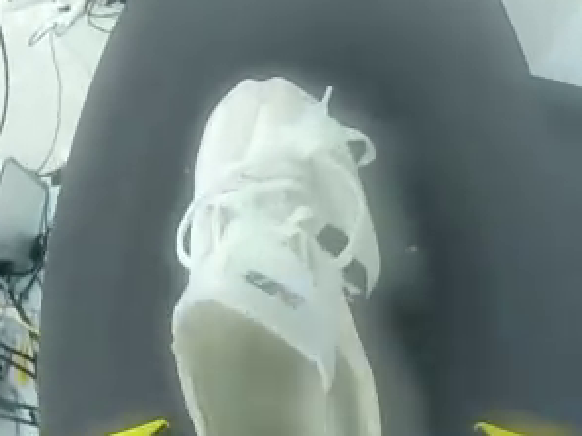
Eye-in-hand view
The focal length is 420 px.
the surface at <67, 16>–the surface at <93, 215> distance (metres) = 1.696
the surface at <61, 230> camera depth (metres) = 0.283
nearer to lens (the surface at <520, 54> / the surface at <508, 376>) = surface at <508, 376>
the surface at <67, 16>/the surface at <465, 189> farther from lens = surface at <67, 16>
